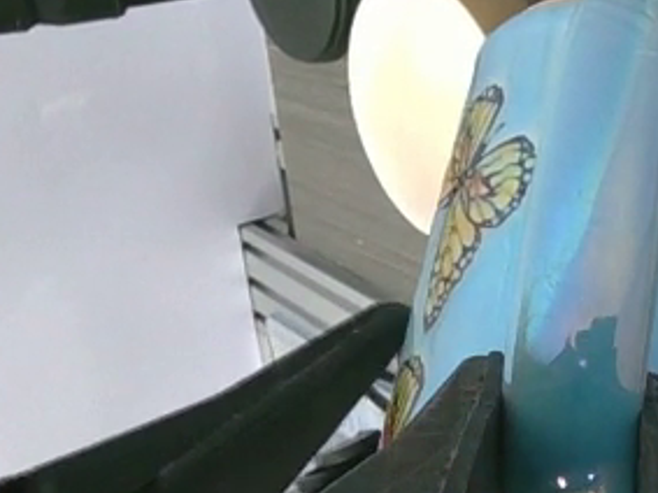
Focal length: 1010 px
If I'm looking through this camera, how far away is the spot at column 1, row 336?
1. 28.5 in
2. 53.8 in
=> 1. 28.5 in
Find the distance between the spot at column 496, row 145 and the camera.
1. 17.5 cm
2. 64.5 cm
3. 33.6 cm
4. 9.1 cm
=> 1. 17.5 cm
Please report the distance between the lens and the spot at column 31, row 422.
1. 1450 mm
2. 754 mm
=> 2. 754 mm
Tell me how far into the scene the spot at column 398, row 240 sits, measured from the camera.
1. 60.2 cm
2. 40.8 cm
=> 1. 60.2 cm
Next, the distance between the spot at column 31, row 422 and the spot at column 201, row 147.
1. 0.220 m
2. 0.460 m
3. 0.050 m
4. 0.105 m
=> 1. 0.220 m
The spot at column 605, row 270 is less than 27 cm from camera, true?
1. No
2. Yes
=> 2. Yes
